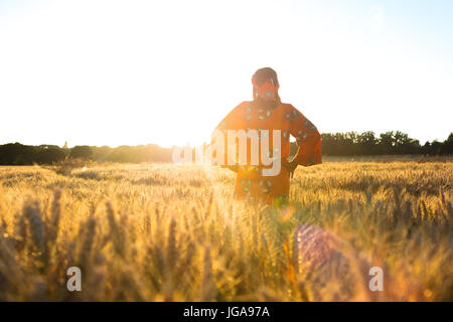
(1) Measure the width of the patterned orange garment from the image. Answer in meters. Round it. Just the number.
Solution: 0.7
